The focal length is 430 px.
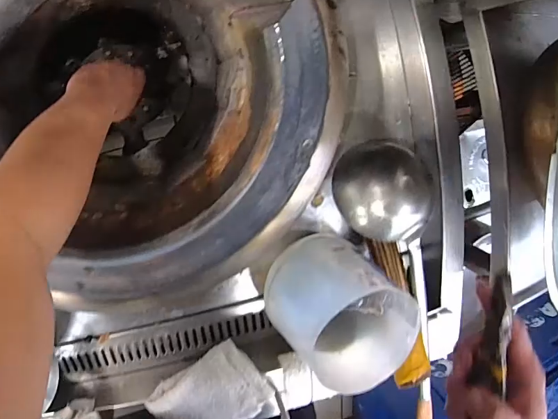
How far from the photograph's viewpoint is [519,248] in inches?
20.72

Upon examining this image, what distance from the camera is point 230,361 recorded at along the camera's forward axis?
0.519m

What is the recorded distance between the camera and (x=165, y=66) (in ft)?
2.291

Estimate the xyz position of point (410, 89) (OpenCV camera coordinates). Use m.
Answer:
(0.194, -0.164, 0.568)

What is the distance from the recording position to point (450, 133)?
0.544 m

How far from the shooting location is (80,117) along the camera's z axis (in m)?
0.334

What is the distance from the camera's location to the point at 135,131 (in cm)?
66.4

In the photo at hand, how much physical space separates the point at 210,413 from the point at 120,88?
0.407m

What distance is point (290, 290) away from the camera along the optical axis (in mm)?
481

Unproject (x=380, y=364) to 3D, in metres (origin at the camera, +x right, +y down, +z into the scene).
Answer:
(0.139, 0.189, 0.511)

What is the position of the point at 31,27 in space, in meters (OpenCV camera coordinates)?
(-0.342, -0.280, 0.510)

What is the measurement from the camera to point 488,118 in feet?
1.603

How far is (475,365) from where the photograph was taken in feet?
0.936
